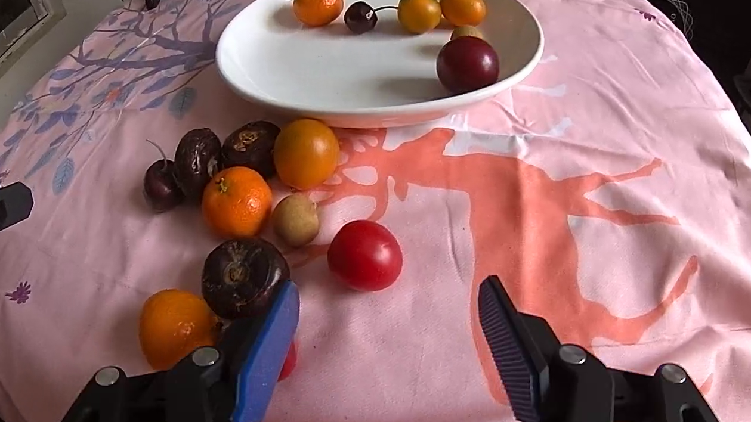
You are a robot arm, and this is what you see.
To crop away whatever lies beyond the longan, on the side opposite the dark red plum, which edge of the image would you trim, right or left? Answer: Left.
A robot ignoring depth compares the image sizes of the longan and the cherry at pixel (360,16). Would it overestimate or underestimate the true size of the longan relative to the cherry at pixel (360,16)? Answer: Overestimate.
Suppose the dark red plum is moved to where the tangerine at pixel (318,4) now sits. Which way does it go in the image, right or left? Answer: Left.
